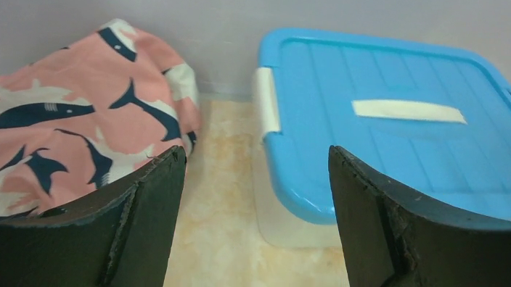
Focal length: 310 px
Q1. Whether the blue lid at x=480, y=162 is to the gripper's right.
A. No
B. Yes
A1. B.

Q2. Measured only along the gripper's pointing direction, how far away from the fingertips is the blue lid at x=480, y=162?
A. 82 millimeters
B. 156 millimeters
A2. A.

